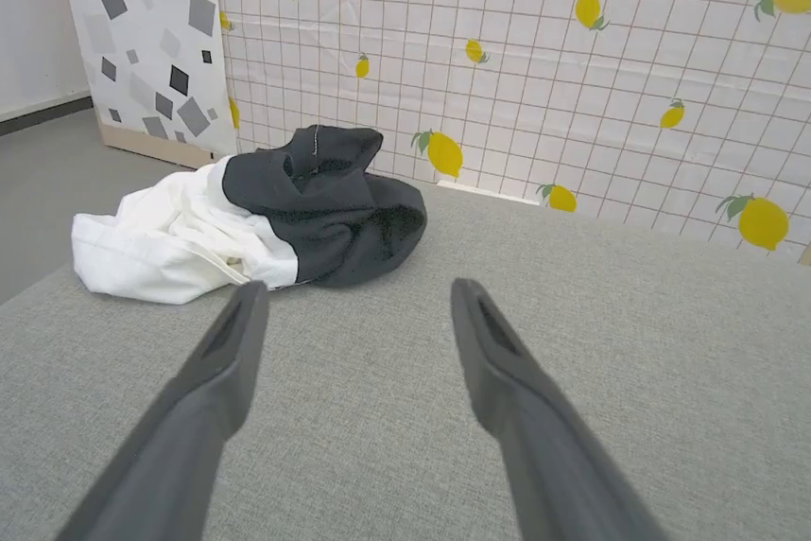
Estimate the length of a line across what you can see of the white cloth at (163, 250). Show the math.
Real size ≈ 13.9 cm
Edge pixels: (81, 277), (266, 218)
Apparent size = sqrt((266 - 81)^2 + (277 - 218)^2) = 194 px
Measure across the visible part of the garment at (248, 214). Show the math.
Real size ≈ 25.9 cm
Edge pixels: (72, 234), (420, 195)
Apparent size = sqrt((420 - 72)^2 + (234 - 195)^2) = 350 px
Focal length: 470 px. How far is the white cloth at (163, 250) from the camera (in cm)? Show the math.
Distance = focal length * real size / apparent size = 470 * 13.9 / 194 = 33.7 cm
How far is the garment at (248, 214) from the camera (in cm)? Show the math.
Distance = focal length * real size / apparent size = 470 * 25.9 / 350 = 34.8 cm
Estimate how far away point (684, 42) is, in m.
0.711
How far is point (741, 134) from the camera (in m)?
0.733
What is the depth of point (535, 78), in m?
0.835
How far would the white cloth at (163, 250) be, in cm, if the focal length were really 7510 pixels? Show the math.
Distance = focal length * real size / apparent size = 7510 * 13.9 / 194 = 538.1 cm
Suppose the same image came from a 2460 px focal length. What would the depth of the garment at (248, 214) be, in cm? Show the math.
Distance = focal length * real size / apparent size = 2460 * 25.9 / 350 = 182.0 cm
